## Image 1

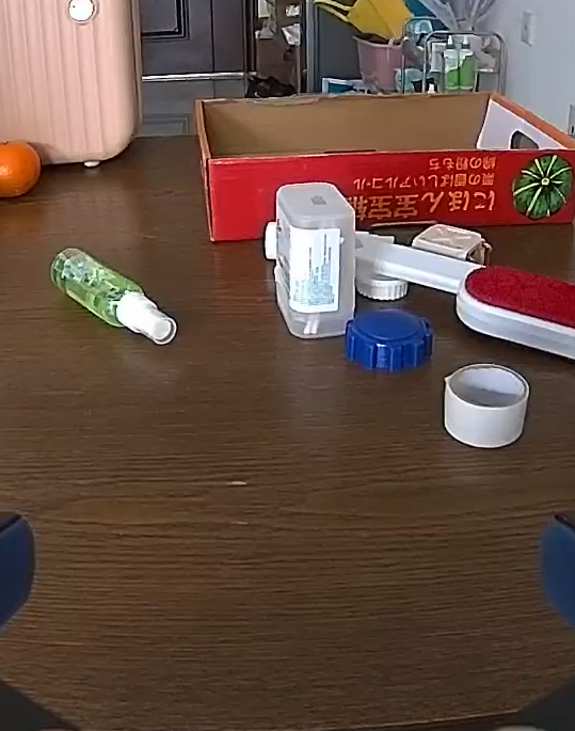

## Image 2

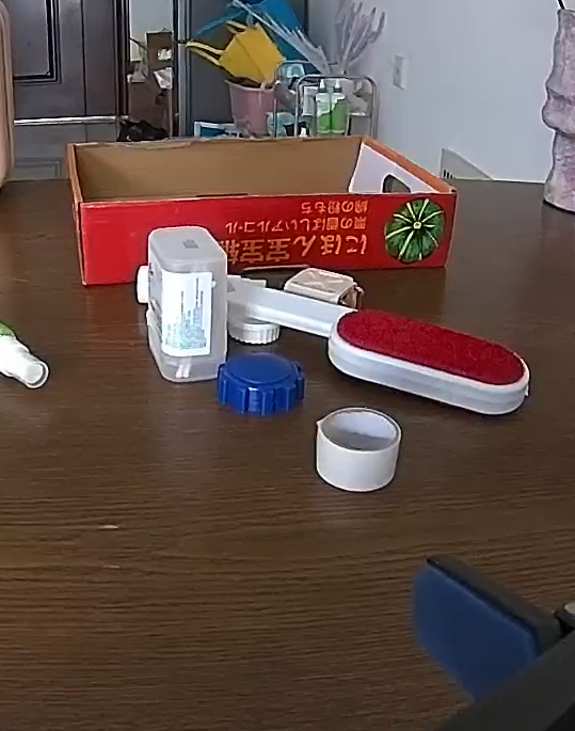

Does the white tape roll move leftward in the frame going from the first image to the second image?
yes
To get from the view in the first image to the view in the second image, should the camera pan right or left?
right
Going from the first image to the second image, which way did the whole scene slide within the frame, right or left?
left
